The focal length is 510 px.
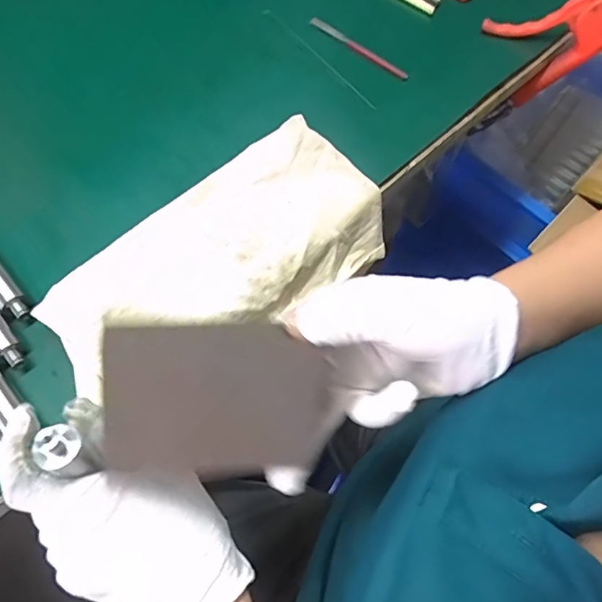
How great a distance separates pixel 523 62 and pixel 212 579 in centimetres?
46.9

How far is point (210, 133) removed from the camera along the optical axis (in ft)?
1.339

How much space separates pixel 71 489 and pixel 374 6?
478mm

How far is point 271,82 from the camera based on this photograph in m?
0.427

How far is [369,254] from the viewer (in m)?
0.408

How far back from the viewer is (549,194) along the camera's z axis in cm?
72.2

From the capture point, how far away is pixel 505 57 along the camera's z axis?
0.451m

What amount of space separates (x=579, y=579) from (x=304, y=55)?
41.3 cm

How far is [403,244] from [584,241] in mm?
492

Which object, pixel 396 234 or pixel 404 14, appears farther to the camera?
pixel 396 234

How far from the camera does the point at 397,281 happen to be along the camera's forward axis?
0.262 meters

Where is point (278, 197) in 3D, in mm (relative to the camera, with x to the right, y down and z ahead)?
(-17, -77, 379)

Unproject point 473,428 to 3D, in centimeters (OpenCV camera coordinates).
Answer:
(8.6, 6.3, 25.1)

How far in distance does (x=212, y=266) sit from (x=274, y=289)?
0.152 ft

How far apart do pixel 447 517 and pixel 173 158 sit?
0.319 m

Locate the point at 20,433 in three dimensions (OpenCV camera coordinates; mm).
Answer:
(-132, 63, 240)

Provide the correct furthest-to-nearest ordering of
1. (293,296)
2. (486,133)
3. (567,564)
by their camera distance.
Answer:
(486,133) → (293,296) → (567,564)

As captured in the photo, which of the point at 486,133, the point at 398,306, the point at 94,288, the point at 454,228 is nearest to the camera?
the point at 398,306

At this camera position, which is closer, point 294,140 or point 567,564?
point 567,564

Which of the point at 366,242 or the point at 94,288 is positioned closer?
the point at 94,288

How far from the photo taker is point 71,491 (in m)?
0.231

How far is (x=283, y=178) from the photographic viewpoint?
0.381m

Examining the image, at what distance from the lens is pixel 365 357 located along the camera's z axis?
268 mm
